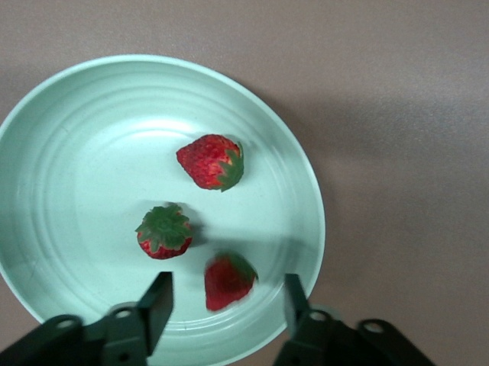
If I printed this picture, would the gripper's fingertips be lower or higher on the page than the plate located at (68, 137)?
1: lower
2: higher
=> 1
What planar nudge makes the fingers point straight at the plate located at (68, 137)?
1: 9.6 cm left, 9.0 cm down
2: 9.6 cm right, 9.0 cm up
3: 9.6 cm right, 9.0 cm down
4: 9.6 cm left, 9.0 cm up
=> 4
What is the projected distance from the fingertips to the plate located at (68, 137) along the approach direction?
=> 1.9 cm
